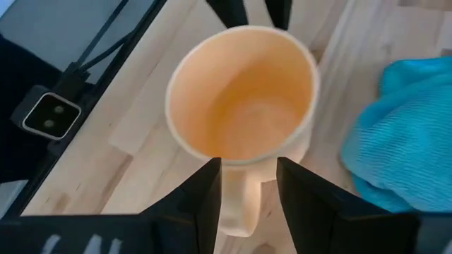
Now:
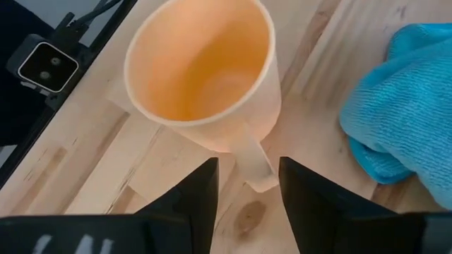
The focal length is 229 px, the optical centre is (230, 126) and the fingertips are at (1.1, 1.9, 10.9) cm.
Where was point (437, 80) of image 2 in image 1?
[430, 120]
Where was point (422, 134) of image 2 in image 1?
[423, 174]
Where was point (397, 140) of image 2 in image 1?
[400, 180]
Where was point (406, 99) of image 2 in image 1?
[403, 139]
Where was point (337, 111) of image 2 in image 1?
[337, 147]
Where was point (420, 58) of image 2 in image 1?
[411, 98]
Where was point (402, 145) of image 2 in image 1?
[405, 186]
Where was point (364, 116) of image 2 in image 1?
[365, 156]
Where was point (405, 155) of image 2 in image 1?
[410, 195]
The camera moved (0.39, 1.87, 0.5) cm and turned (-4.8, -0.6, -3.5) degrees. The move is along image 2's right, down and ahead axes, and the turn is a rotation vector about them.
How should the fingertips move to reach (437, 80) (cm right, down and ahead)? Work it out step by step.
Same point in image 1: (430, 120)
Lens distortion: small
With the camera's turn undone = (430, 120) rotated by (4.8, 0.6, 3.5) degrees = (436, 113)
Shift in y = 113 - 80 = 33 px
Pixels from centre = 113 - 126 = -13 px
Depth = (focal length * move down - pixels from centre * move ahead) / shift = (229 * 1.87 - (-13) * 0.5) / 33 = (428.23 - (-6.5)) / 33 = 434.73 / 33 = 13.2 cm
Right of the camera ≈ 12.1 cm
Down from the camera ≈ -2.7 cm
From the fingertips = (right, down, depth) - fingertips = (12.1, -2.7, 13.2) - (1.1, 1.9, 10.9) = (11.0, -4.6, 2.3) cm
Would the fingertips close on that exact spot? no
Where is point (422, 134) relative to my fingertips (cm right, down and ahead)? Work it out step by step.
Same point in image 1: (423, 174)
Lens distortion: small
With the camera's turn undone = (423, 174) rotated by (4.8, 0.6, 3.5) degrees = (421, 166)
Shift in y = 166 - 134 = 32 px
Pixels from centre = 166 - 126 = 40 px
Depth = (focal length * move down - pixels from centre * move ahead) / shift = (229 * 1.87 - 40 * 0.5) / 32 = (428.23 - 20) / 32 = 408.23 / 32 = 12.8 cm
Right of the camera ≈ 10.9 cm
Down from the camera ≈ 0.4 cm
From the fingertips = (right, down, depth) - fingertips = (10.9, 0.4, 12.8) - (1.1, 1.9, 10.9) = (9.8, -1.5, 1.9) cm
Would the fingertips close on that exact spot? no
